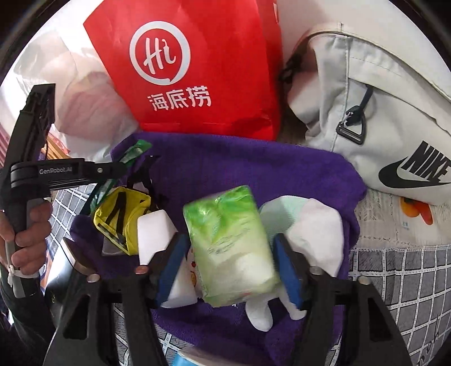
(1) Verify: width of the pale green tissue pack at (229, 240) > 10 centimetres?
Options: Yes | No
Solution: No
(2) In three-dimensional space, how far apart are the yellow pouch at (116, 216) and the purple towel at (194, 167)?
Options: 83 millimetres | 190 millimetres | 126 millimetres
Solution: 126 millimetres
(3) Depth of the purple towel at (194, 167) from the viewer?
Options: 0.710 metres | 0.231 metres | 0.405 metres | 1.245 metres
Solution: 0.231 metres
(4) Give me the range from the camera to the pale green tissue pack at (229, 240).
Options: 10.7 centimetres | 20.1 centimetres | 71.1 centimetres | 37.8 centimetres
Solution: 10.7 centimetres
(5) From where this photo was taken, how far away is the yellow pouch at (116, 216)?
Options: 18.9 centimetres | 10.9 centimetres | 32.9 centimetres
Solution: 18.9 centimetres
